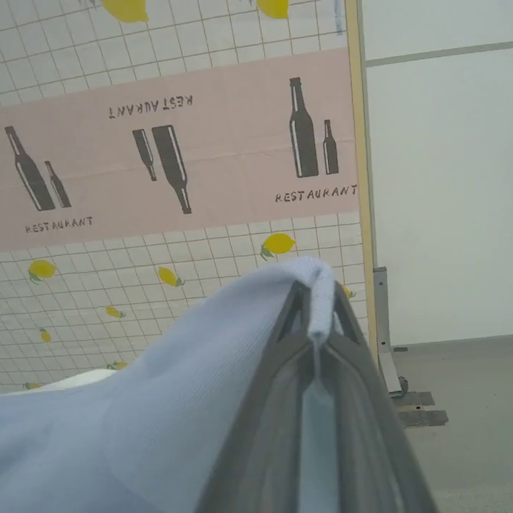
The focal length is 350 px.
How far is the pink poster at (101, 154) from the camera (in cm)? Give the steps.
Real span ≈ 28.7 cm
Edge pixels: (93, 90), (112, 237)
Span in pixels = √((112 - 93)² + (237 - 90)²) = 148 px
Distance from the camera = focal length × real span / span in pixels = 350 × 28.7 / 148 = 67.9 cm
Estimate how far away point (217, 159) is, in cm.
66.2
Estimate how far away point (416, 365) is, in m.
1.064
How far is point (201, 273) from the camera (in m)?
0.779
